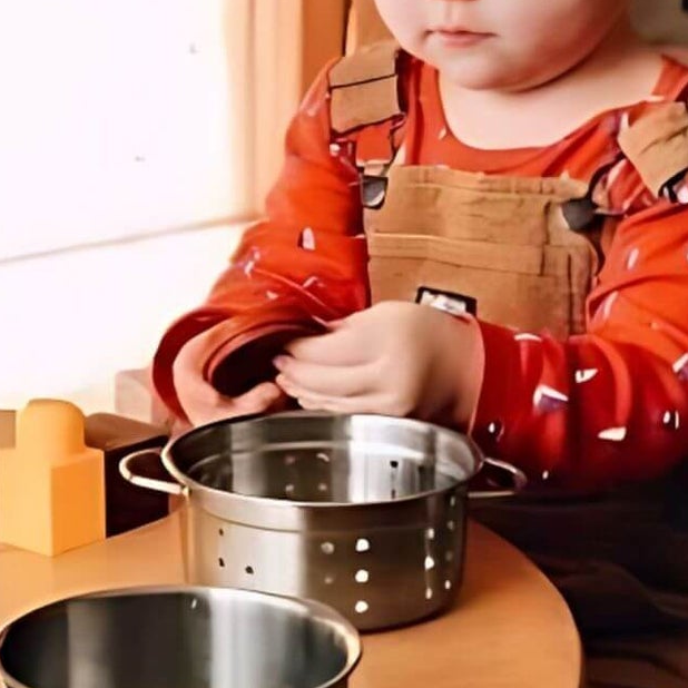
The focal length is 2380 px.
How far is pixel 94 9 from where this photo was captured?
8.53ft

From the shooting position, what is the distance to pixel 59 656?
770 mm

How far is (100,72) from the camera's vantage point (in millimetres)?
2621

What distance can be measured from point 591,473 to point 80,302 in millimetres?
1510

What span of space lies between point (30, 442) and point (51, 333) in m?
1.50

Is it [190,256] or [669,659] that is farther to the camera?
[190,256]

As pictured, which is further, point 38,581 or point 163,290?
point 163,290

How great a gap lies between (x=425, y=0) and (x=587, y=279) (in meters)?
0.15

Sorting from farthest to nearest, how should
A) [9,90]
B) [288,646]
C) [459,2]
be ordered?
[9,90] > [459,2] > [288,646]

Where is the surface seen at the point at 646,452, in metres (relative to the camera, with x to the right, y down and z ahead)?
(0.13, 0.05, 1.07)

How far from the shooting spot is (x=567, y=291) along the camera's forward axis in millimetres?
1115

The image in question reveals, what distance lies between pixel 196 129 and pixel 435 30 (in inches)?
63.2

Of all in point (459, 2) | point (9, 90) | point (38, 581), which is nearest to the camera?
point (38, 581)

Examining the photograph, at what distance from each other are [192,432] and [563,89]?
11.7 inches

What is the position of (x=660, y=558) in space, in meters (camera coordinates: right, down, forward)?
(0.15, 0.10, 1.14)

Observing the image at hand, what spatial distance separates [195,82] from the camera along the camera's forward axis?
2.68 meters

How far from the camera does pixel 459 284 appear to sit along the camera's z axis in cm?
113

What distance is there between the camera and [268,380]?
3.58 ft

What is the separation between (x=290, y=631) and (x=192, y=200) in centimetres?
197

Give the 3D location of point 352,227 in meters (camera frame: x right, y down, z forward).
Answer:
(0.00, -0.06, 1.20)

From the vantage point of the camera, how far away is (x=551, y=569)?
1.12m

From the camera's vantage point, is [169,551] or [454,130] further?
[454,130]

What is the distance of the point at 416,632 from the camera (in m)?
0.85
